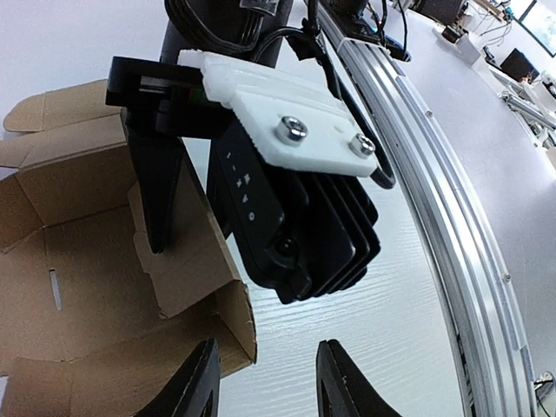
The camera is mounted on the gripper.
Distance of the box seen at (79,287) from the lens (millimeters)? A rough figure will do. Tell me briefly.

169 mm, roughly.

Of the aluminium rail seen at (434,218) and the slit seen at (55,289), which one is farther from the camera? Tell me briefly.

The aluminium rail is farther.

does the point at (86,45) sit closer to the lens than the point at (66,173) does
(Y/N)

N

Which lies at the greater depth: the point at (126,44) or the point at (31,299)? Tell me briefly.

That's the point at (126,44).

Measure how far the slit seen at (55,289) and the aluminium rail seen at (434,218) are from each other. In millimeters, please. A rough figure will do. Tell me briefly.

They're about 351 mm apart.

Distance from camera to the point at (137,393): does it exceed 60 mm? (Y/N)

Y

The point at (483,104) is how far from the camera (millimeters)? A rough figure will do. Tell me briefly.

Roughly 492 mm.

